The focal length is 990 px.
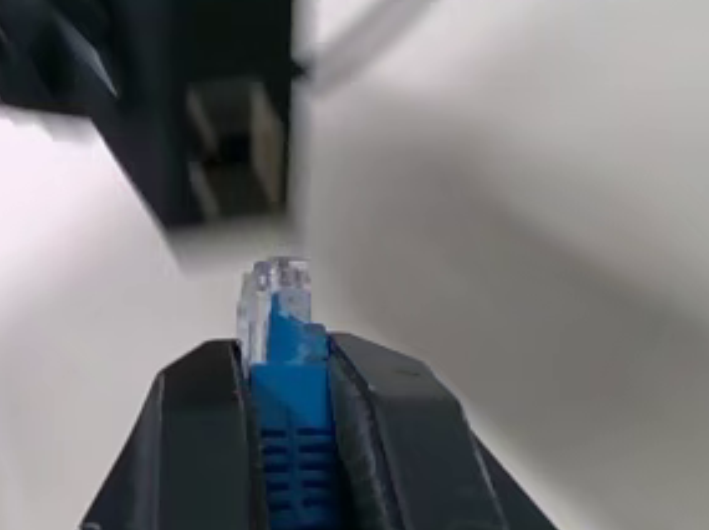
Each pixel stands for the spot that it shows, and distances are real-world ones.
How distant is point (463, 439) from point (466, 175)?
220 millimetres

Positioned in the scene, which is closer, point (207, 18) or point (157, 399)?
point (157, 399)

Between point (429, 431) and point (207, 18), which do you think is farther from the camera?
point (207, 18)

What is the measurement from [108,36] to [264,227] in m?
0.036

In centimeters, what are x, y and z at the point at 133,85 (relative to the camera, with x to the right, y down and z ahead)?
(-3.1, -2.5, 13.7)

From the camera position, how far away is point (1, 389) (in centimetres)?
33.9

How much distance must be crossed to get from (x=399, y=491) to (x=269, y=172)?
3.14 inches

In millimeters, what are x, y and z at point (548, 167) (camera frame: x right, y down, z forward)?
(51, -26, 277)

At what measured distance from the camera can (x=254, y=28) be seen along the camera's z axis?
0.129 metres

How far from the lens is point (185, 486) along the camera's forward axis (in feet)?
0.221

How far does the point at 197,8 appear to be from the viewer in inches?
4.88

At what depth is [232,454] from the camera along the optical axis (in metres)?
0.071

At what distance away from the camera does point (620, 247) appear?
0.809 feet

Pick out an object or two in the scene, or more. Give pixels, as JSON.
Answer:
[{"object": "cable", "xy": [292, 434]}]

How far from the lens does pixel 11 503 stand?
0.955ft

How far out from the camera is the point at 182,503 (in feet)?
0.216
